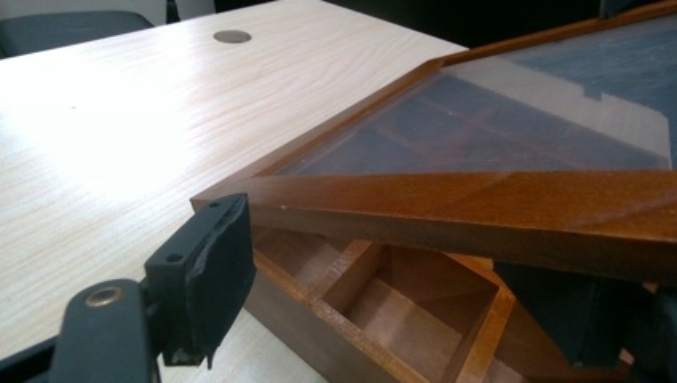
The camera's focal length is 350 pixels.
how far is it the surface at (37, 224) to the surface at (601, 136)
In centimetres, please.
About 29.2 centimeters.
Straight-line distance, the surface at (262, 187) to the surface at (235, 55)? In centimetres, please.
33.6 centimeters or so.
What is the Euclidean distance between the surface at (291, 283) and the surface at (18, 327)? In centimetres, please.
About 14.4 centimeters.
